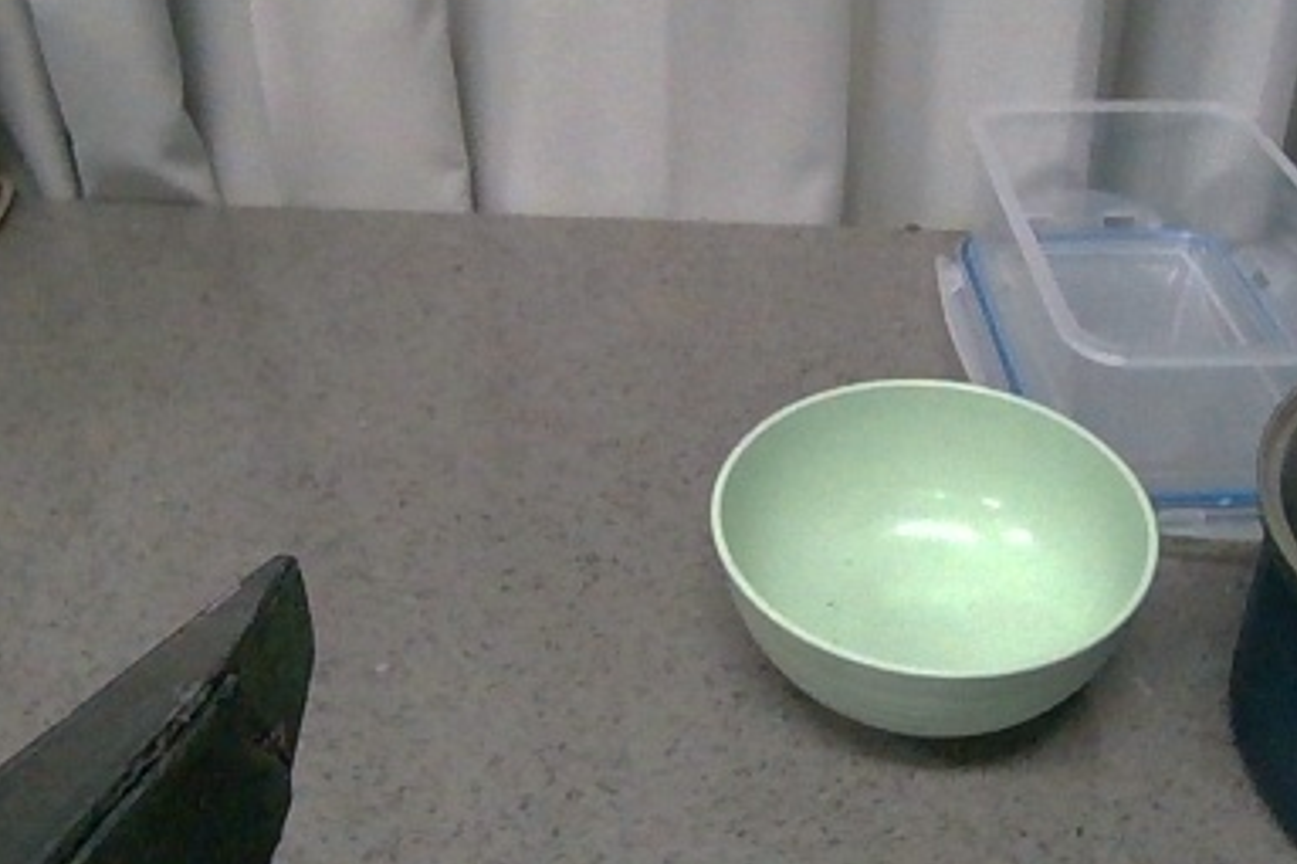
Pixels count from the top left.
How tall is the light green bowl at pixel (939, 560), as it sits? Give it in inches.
Its top is 2.2 inches up.

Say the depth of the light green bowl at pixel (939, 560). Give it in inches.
Maybe 18.4 inches.

